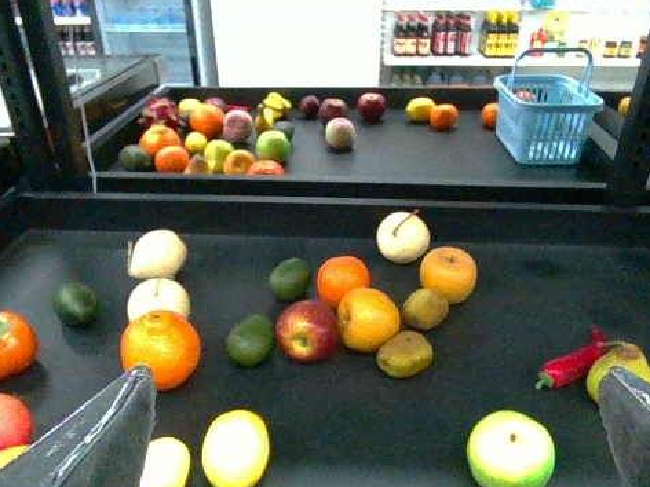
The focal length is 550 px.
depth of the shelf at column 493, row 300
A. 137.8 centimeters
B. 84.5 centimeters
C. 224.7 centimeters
B.
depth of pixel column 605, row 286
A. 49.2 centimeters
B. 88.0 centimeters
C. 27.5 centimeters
B.
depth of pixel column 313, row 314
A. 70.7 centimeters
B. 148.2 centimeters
A.
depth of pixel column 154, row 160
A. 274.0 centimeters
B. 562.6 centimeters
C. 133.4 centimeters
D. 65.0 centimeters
C.
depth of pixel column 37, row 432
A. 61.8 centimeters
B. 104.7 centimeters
A.
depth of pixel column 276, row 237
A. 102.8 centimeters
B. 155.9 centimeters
A.
